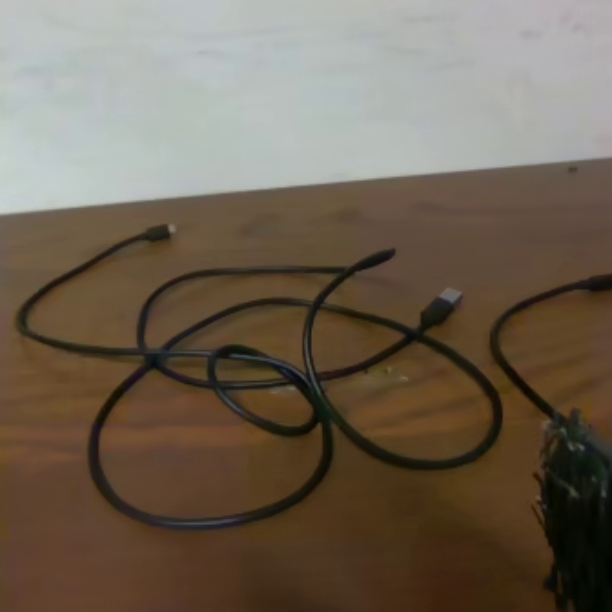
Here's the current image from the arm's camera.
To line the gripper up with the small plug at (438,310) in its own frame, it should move 0.131 meters right and 0.108 meters down.
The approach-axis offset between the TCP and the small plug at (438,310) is 0.276 meters.
